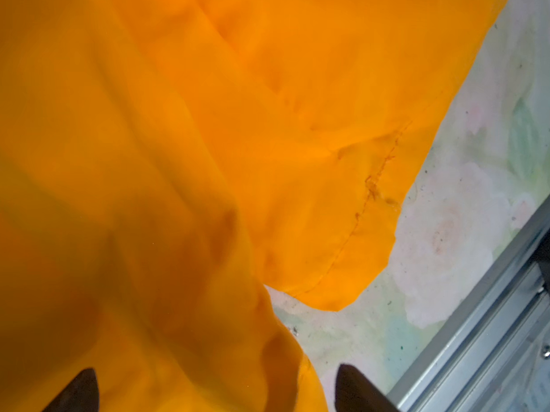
Q1. camera to the point at (204, 98) longer than camera to the point at (541, 161)? Answer yes or no.
A1. no

Q2. Now determine: the point at (504, 337) or the point at (46, 402), which is farther from the camera? Reply in plain English.
A2. Seen from the camera, of the point at (504, 337) and the point at (46, 402) the further one is the point at (504, 337).

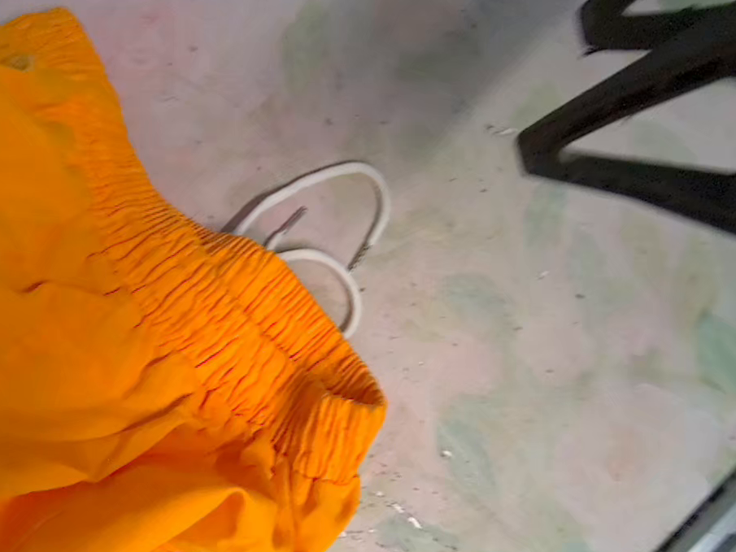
Q3. Now determine: the point at (277, 300) or the point at (387, 378), which is farther from the camera? Reply in plain English.
A3. Seen from the camera, of the point at (277, 300) and the point at (387, 378) the further one is the point at (387, 378).

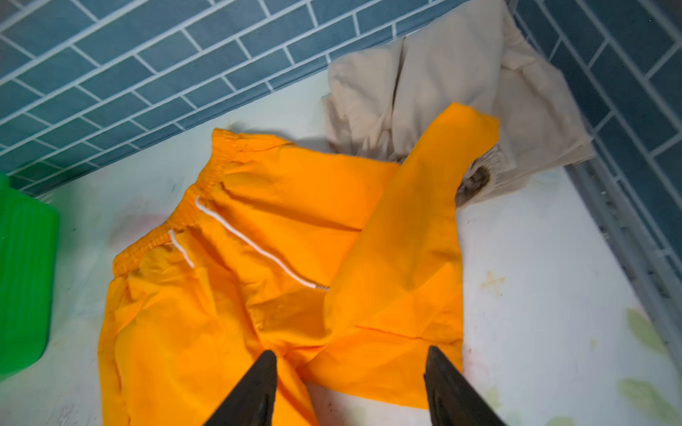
Q4. Now determine: the point at (303, 66) or the point at (583, 156), which is farther from the camera? Reply in plain English.
A4. Seen from the camera, of the point at (303, 66) and the point at (583, 156) the further one is the point at (303, 66).

